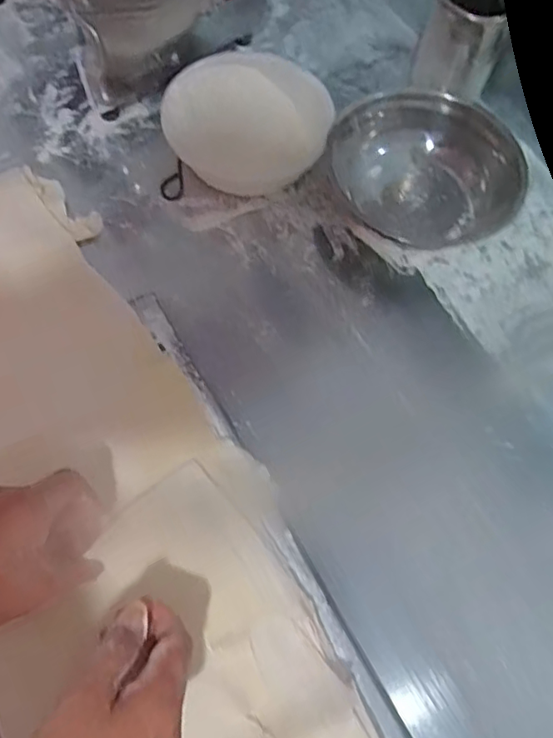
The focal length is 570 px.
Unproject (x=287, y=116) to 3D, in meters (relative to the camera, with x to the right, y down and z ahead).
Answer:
(0.013, -0.301, 0.672)

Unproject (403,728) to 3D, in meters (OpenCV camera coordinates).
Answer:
(0.105, 0.296, 0.466)

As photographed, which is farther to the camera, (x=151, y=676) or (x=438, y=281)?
(x=438, y=281)

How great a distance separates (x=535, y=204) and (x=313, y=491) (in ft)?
1.467

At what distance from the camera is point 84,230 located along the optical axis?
2.109 feet

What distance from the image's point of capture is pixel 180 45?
75.1cm

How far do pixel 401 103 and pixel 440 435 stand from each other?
0.406 m

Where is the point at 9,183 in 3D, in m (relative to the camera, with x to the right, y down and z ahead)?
(-0.301, -0.209, 0.638)

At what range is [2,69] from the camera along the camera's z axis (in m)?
0.749

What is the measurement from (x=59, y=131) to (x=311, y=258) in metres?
0.362

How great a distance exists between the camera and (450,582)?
563 mm

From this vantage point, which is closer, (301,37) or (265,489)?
(265,489)

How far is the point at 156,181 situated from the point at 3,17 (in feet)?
1.208

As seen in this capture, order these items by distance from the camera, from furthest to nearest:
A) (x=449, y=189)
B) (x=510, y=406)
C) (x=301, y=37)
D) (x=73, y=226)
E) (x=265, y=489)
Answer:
1. (x=301, y=37)
2. (x=449, y=189)
3. (x=73, y=226)
4. (x=510, y=406)
5. (x=265, y=489)

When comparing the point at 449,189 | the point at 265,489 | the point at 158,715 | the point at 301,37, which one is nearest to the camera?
the point at 158,715

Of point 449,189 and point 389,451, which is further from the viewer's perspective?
point 449,189

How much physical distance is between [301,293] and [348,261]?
0.070m

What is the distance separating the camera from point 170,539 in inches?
18.83

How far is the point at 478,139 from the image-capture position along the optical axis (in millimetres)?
635

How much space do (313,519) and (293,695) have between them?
7.15 inches

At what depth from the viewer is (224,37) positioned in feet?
2.503

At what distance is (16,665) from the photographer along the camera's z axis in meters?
0.528

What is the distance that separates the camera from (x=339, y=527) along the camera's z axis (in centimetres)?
59.0
